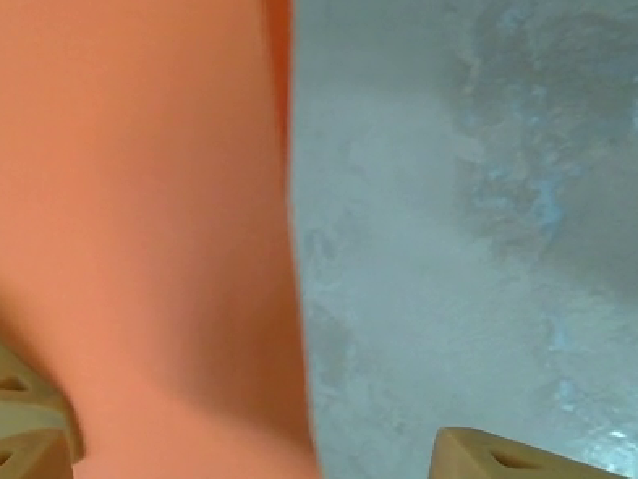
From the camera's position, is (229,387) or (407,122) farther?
(407,122)

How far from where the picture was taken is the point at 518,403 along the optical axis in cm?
25.3

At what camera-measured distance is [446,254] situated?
280mm

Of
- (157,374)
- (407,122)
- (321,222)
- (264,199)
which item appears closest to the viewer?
(264,199)

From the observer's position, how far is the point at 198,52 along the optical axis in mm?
87

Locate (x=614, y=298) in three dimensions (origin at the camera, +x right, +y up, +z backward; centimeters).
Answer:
(9.6, -1.9, -21.9)

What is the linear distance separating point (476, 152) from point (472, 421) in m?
0.111

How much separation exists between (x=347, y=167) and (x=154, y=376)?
234 mm

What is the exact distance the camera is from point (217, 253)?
0.321ft

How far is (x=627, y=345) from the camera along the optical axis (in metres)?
0.216

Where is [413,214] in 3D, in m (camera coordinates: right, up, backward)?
(0.042, 0.012, -0.296)

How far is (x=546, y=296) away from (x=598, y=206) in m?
0.038

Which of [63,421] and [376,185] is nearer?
[63,421]

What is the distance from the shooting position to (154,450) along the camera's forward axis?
12.1 centimetres

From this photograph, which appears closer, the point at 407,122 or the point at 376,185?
the point at 407,122

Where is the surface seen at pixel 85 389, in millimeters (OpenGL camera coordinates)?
(-48, -31, -127)

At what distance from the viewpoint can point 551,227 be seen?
0.237m

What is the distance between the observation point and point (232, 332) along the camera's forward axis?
0.336 feet

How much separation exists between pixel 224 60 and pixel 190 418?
64mm

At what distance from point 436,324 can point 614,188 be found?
10.0 centimetres

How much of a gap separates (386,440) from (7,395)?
0.228 m

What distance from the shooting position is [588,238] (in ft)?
0.740

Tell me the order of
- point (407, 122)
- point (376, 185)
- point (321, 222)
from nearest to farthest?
point (407, 122)
point (376, 185)
point (321, 222)
